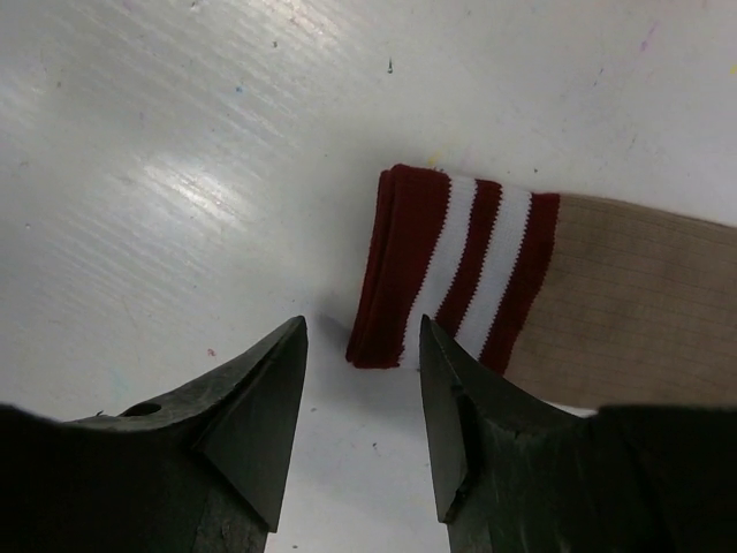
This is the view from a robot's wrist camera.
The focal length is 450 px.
Depth estimate for the point at <629, 294>, please. Reply in plain English.
Answer:
I'd estimate 16.6 centimeters.
Which one is more in the foreground, the point at <549, 225> or the point at <219, 393>? Reply in plain English.
Answer:
the point at <219, 393>
Depth-wise, which is further back, the point at <390, 152> or the point at <237, 438>? Reply in plain English.
Answer:
The more distant is the point at <390, 152>.
Checking: how far is the point at <660, 213> from my camera right now? Reply in plain English.
Answer:
Maybe 15.8 centimeters.
Let me know whether the point at <667, 195> is farther from the camera than 8 centimeters.
Answer:
yes
Quick check: how far is the point at <660, 213> from the point at <237, 438>? Reply in plain English.
Answer:
Roughly 15.5 centimeters in a straight line.
